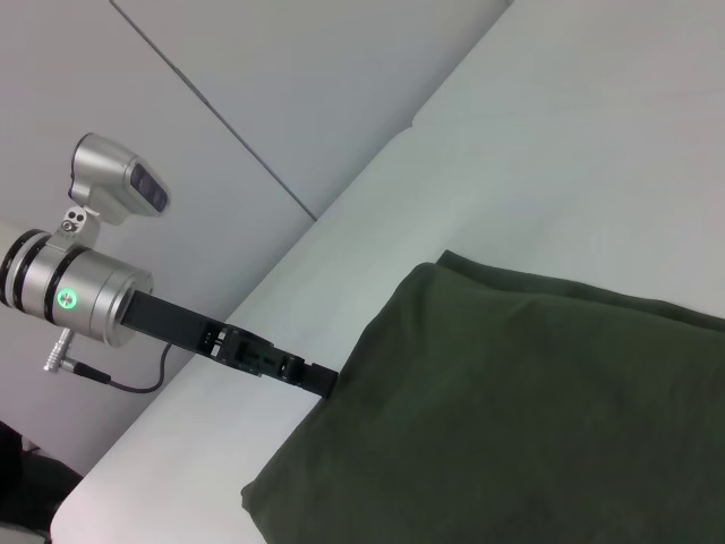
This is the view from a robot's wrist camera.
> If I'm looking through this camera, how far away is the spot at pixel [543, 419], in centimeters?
Roughly 35.0 centimetres
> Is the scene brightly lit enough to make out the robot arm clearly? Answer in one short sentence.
Yes, the lighting is bright enough to see the robot arm clearly.
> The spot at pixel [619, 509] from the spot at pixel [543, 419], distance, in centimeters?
Roughly 6.6 centimetres
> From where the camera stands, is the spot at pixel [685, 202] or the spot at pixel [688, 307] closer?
The spot at pixel [688, 307]
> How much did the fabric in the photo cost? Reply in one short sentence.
I can't tell its price from the photo.
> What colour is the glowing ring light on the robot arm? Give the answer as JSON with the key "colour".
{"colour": "green"}
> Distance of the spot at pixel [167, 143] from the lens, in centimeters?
Roughly 74.6 centimetres
